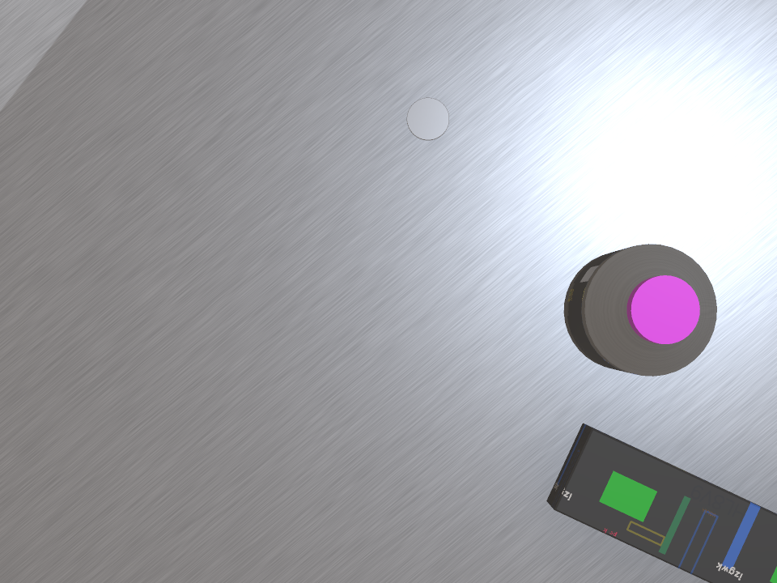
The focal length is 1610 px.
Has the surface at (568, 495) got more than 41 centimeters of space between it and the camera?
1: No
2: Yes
2
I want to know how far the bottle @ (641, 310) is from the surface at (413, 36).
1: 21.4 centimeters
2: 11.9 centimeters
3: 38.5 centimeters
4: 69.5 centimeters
1
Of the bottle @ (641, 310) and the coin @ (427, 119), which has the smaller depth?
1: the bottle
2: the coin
1
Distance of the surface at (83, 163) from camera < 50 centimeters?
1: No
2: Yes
1
